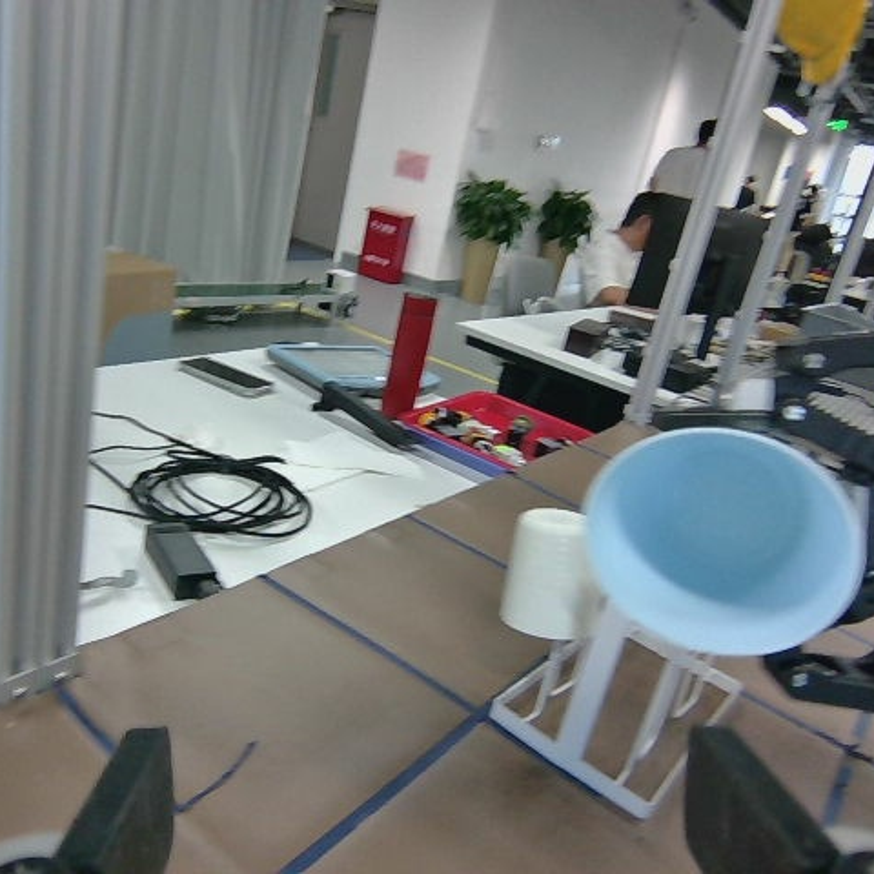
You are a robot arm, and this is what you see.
<question>How far from the tips of my gripper is the light-blue cup seen at (725, 541)?</question>
<answer>23.2 cm</answer>
